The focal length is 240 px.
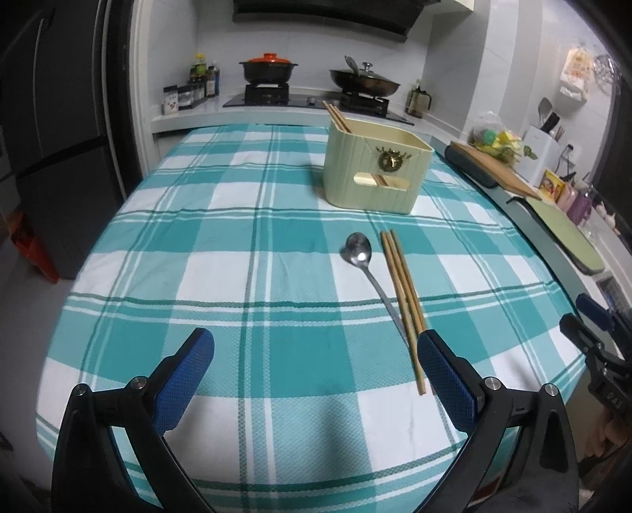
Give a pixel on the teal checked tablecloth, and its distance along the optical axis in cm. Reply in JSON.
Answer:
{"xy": [237, 257], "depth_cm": 28.3}

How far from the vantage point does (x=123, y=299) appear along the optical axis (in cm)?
21.2

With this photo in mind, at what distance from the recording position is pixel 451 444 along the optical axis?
0.144 meters

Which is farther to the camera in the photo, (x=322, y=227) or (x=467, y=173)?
(x=467, y=173)

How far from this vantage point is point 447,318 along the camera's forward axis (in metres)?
0.252

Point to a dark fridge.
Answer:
[51, 138]

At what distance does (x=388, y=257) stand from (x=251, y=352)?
0.204 metres

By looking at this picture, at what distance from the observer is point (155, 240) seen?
0.285m

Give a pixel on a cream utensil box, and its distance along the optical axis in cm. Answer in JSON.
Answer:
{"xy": [375, 170], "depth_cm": 33.9}

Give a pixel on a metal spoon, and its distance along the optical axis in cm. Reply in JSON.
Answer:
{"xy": [365, 264], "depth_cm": 29.4}

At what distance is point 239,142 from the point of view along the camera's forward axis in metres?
0.566

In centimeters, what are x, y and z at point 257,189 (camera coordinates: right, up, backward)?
(-9.7, 12.4, -39.9)

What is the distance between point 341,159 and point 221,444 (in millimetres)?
366

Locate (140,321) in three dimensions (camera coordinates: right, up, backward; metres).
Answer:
(-0.179, -0.062, -0.201)

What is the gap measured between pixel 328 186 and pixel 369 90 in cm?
75.7

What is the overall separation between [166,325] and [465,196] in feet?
2.121

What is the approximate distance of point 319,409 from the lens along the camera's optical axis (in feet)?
0.564

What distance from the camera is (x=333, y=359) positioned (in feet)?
0.678

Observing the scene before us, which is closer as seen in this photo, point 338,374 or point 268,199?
point 338,374

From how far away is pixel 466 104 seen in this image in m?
0.762

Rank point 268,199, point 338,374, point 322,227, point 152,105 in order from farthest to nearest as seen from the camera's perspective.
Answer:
1. point 152,105
2. point 268,199
3. point 322,227
4. point 338,374
